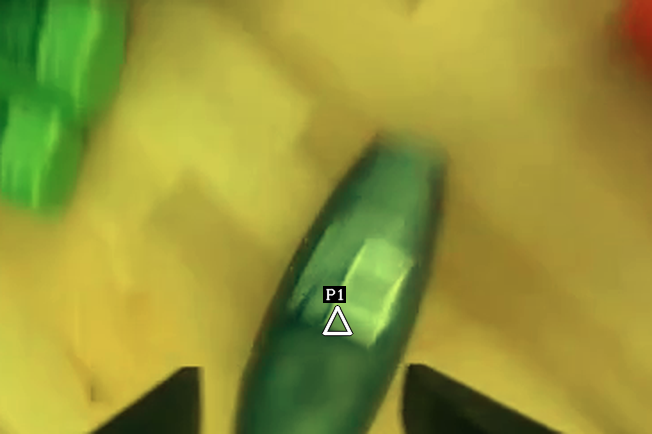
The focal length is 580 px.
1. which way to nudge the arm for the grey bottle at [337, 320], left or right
right
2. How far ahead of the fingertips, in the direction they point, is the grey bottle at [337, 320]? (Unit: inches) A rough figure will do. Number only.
2
